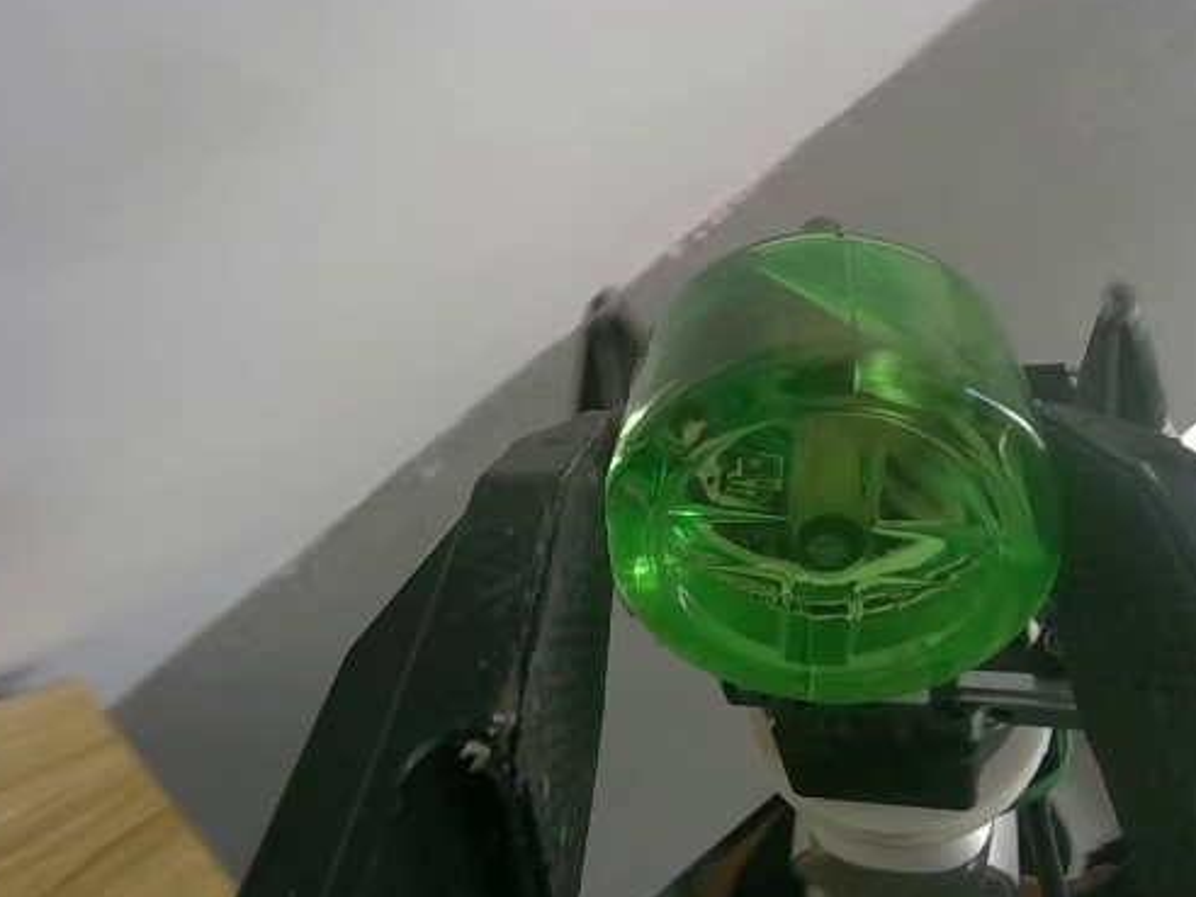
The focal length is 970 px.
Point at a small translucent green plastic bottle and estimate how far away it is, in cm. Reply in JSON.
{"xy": [830, 494], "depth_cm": 9.0}
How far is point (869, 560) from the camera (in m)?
0.091
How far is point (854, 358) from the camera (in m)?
0.088
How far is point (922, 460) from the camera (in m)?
0.089
